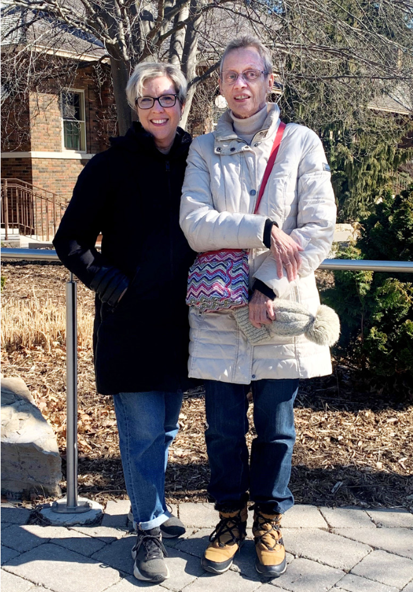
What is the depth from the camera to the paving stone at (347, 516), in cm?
308.8
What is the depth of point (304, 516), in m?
3.090
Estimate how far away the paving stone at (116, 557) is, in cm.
278.9
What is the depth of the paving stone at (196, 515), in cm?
313.5
